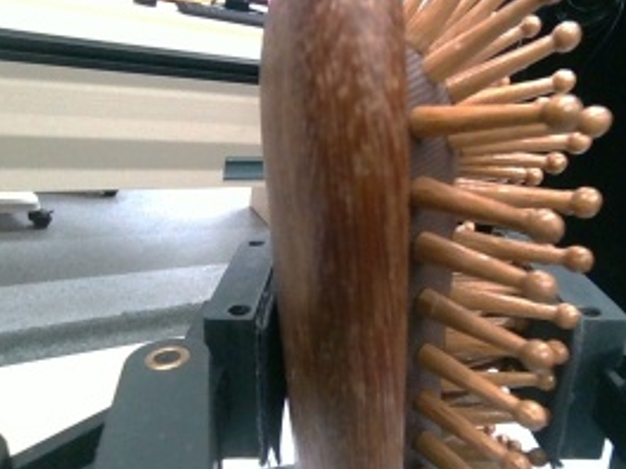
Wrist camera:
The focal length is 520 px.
Along the camera's viewing axis, pixel (15, 13) is 0.99 meters out.
In this image, the depth of pixel (74, 228) is roughly 1.71 meters.
Along the camera's viewing axis, pixel (190, 148) is 1.33 meters out.
